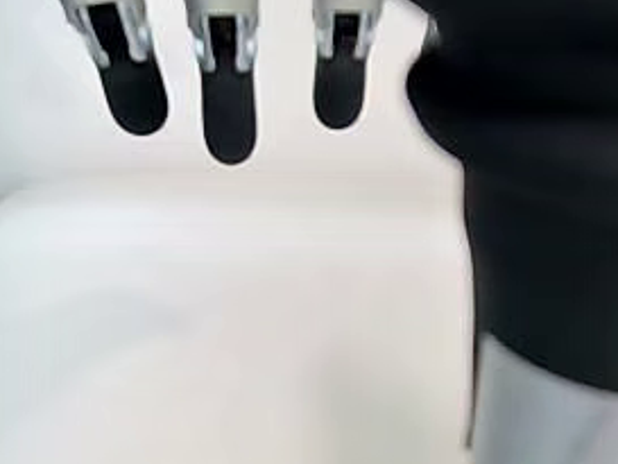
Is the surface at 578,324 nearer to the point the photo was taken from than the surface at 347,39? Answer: yes
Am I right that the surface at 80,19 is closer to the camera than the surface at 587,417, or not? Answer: no
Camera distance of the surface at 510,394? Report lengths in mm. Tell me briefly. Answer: Around 64 mm.
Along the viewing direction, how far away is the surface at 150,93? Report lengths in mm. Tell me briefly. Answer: Maybe 177 mm.
